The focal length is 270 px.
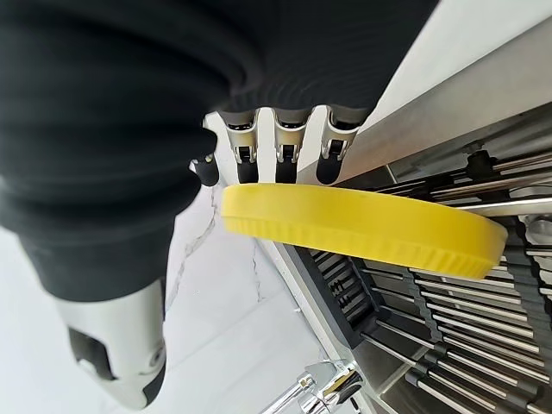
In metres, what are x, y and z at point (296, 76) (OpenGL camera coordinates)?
(0.009, 0.038, -0.071)

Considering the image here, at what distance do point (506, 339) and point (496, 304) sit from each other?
0.113 feet

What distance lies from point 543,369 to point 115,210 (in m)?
0.331

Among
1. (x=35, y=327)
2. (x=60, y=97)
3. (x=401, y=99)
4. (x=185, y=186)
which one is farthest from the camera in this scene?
(x=35, y=327)

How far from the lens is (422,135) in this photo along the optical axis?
5.59 inches

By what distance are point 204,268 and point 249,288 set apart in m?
0.087

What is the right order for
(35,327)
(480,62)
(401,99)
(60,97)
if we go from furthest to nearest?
1. (35,327)
2. (401,99)
3. (480,62)
4. (60,97)

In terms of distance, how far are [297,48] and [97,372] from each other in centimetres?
9.1

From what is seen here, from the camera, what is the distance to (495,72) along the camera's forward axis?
101 mm

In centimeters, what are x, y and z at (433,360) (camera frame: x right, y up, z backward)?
(18.4, -15.0, -29.1)

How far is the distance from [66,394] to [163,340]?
18.44 inches

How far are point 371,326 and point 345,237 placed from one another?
29.6 centimetres

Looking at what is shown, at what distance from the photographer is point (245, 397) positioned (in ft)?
1.556

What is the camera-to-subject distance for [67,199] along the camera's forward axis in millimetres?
46

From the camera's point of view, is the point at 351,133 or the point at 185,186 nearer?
the point at 185,186

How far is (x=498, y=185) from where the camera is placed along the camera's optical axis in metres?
0.156

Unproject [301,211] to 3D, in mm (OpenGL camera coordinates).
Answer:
(19, 5, -131)

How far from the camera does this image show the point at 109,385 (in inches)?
2.81

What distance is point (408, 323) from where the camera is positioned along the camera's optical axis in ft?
1.151

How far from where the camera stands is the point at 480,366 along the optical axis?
0.256m

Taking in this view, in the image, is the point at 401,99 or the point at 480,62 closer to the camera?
the point at 480,62

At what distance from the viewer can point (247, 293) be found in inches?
18.87

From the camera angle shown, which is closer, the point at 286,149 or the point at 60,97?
the point at 60,97
